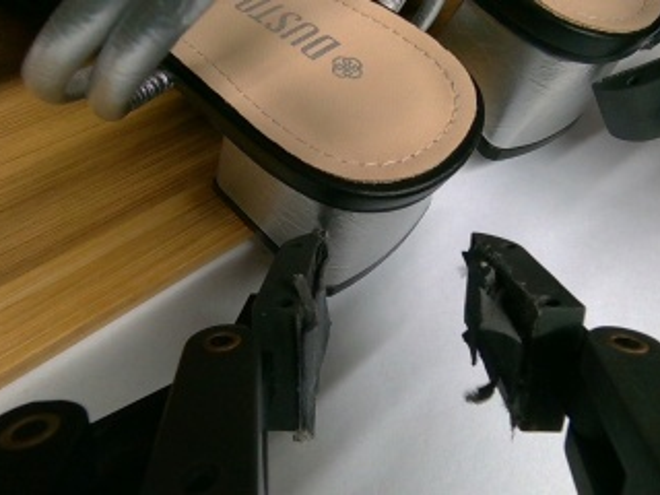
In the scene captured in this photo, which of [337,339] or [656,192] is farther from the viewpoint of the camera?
[656,192]

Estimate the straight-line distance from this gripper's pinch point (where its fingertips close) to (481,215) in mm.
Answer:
64

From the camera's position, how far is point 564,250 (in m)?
0.161

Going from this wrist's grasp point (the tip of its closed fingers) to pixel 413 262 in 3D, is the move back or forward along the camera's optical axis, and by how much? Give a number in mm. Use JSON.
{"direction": "forward", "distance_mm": 37}

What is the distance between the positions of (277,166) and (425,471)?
0.309 ft

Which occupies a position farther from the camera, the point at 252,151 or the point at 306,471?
the point at 306,471

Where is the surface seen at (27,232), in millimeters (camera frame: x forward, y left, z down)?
(128, 83, -4)

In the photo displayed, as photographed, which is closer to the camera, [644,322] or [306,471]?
[306,471]

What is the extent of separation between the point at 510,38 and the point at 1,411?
0.172 meters

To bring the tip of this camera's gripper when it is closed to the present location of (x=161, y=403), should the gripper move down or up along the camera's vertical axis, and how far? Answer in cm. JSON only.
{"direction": "down", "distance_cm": 1.8}

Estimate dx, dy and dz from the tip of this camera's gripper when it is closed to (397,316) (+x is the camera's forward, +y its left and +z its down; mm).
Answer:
(29, -3, 15)

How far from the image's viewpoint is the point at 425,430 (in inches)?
5.08

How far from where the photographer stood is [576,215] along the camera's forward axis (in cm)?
16.8

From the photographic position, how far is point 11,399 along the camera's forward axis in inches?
4.60

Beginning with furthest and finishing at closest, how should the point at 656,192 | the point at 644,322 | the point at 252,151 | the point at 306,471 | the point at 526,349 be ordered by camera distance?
the point at 656,192, the point at 644,322, the point at 306,471, the point at 252,151, the point at 526,349

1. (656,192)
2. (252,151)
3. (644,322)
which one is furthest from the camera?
(656,192)

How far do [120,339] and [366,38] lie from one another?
103 mm

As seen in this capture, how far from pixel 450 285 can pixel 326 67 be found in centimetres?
8.4

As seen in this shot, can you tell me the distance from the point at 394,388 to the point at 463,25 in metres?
0.118

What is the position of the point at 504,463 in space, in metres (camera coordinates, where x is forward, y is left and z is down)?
(0.129, -0.052, 0.064)

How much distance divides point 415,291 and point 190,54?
0.093 meters

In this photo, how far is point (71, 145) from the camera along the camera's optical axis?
0.460ft

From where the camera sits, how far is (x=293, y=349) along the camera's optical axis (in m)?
0.074

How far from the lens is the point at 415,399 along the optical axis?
0.132 meters

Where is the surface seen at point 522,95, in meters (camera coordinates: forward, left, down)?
(0.142, -0.063, -0.050)

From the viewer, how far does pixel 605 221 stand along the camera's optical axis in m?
0.169

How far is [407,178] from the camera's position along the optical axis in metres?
0.095
